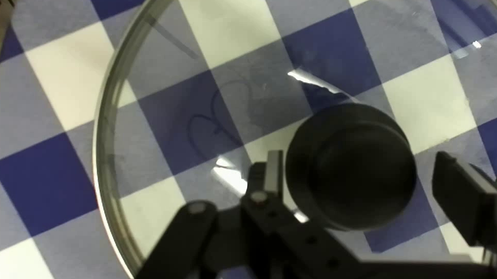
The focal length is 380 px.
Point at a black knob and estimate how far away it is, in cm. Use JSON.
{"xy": [351, 167], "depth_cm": 15.7}
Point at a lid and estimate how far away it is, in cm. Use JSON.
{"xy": [285, 30], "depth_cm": 19.8}
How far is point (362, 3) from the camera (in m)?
0.200
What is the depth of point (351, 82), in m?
0.205
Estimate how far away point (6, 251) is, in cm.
20.3
